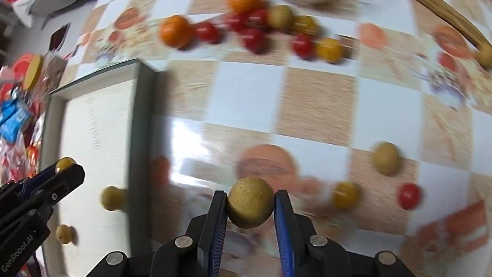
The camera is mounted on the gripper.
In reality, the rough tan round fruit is 0.023 metres wide.
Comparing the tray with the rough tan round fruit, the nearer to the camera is the rough tan round fruit.
